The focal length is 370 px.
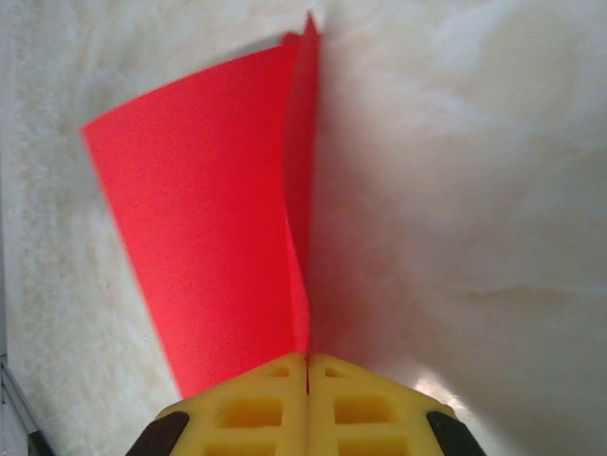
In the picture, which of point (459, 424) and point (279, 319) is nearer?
point (459, 424)

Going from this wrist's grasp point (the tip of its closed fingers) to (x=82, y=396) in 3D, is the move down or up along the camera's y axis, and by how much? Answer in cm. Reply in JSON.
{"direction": "down", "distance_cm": 9.9}

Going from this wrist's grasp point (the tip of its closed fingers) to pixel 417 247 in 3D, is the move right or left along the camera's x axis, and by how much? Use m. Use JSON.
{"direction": "right", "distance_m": 0.030}

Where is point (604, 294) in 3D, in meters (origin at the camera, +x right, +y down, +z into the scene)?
(0.059, 0.012, 0.073)

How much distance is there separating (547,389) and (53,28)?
40.0 centimetres

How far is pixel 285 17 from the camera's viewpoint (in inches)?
5.00

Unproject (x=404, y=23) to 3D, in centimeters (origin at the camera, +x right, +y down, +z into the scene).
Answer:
(2.7, -5.5, 9.8)

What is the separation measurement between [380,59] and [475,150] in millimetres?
38

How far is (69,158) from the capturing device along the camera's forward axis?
0.963 feet

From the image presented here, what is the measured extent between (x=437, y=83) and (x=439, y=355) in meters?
0.069

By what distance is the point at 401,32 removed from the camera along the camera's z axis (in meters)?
0.098

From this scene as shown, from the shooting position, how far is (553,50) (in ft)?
0.250

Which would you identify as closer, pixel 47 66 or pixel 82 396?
pixel 82 396

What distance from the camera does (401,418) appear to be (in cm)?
6.3

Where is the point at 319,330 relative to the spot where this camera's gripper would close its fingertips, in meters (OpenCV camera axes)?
(0.004, -0.003, 0.030)

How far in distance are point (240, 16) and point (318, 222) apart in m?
0.088

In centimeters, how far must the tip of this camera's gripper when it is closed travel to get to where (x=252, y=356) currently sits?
5.4

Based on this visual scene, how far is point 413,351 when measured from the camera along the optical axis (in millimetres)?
101

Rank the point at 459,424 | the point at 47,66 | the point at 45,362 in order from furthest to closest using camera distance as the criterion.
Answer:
the point at 45,362 → the point at 47,66 → the point at 459,424

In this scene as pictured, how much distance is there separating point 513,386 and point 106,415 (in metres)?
0.279

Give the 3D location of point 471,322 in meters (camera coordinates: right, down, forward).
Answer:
(0.041, 0.022, 0.090)

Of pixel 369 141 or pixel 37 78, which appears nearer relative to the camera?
pixel 369 141

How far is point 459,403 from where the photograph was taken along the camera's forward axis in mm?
93

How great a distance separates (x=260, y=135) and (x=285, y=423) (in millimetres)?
96

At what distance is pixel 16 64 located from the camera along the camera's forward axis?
402 millimetres

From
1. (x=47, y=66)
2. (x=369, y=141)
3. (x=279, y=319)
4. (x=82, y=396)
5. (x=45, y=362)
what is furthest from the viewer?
(x=45, y=362)

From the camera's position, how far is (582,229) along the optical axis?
0.074 meters
